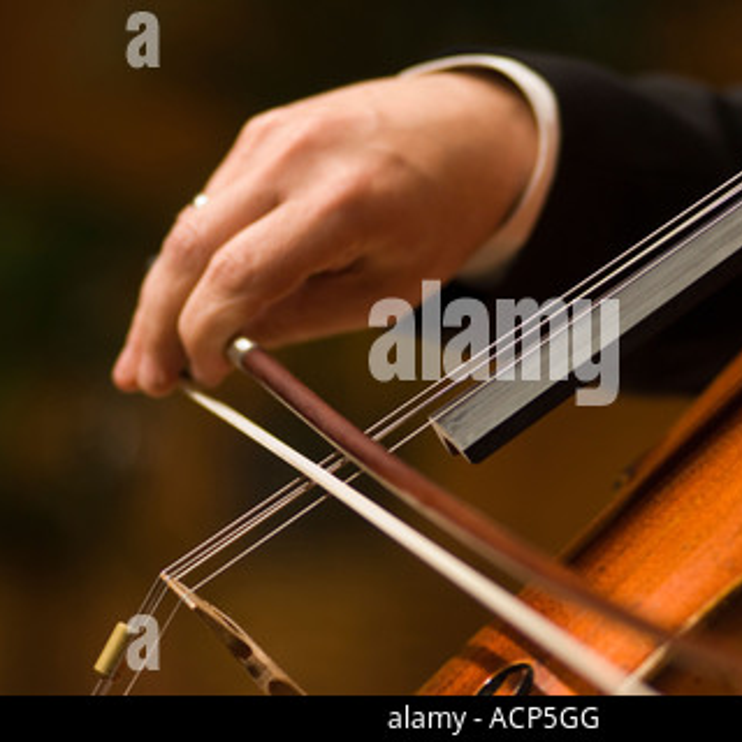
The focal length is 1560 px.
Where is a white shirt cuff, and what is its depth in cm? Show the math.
Position in the image: (541, 172)
Endpoints: (506, 270), (511, 59)
Apparent span = √((511 - 506)² + (270 - 59)²) = 211 px
Actual span ≈ 7.5 cm
Distance from the camera = focal length · actual span / apparent span = 1560 · 7.5 / 211 = 55.5 cm
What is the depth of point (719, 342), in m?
0.578
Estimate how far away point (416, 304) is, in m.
0.547
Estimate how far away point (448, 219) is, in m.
0.521
